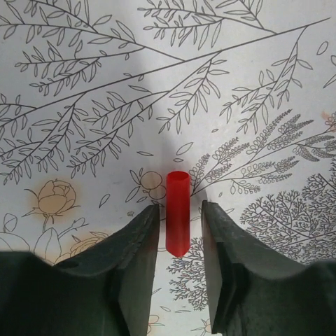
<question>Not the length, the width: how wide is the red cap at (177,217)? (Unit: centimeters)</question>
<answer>around 1.1 cm</answer>
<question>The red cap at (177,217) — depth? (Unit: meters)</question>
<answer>around 0.143 m</answer>
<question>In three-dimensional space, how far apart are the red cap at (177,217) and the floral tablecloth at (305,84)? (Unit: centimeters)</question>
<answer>around 8.6 cm</answer>
